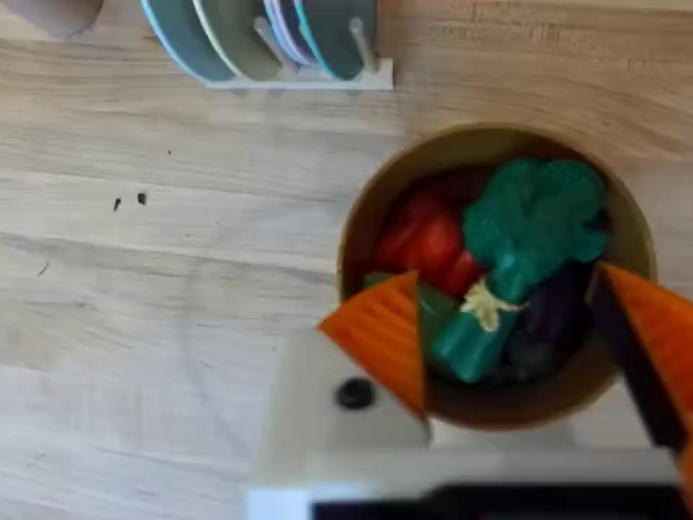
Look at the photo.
Relative to the camera, is the bucket seen at (498, 275) nearer than point (573, 59)? (yes/no) Answer: Yes.
Relative to the camera, is the vegetable seen at (526, 247) nearer than point (33, 353)? (yes/no) Answer: Yes.
Relative to the camera, is point (296, 311) nearer than point (441, 288)? (yes/no) Answer: No.
Relative to the camera, is point (80, 364) nearer than point (565, 389)? (yes/no) Answer: No.
